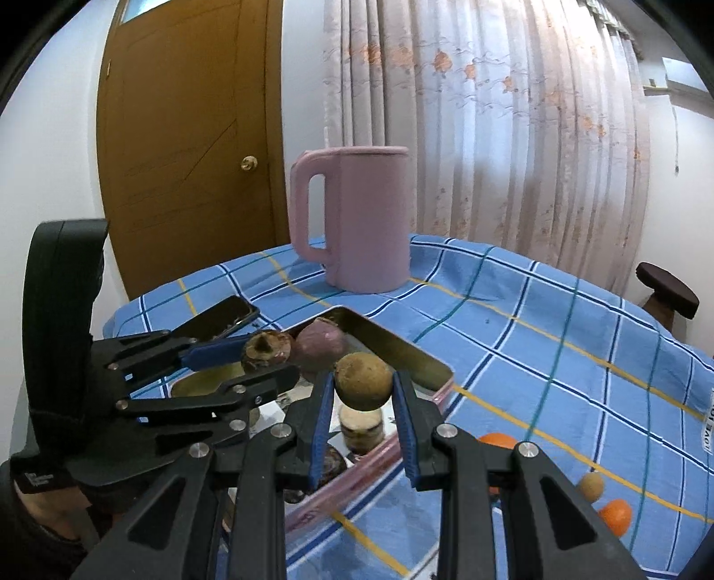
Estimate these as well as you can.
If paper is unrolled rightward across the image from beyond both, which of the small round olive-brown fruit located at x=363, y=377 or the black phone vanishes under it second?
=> the small round olive-brown fruit
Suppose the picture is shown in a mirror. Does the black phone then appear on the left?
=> no
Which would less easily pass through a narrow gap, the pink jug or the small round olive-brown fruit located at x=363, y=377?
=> the pink jug
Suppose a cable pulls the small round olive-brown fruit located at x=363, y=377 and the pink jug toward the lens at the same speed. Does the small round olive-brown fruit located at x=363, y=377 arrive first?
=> yes
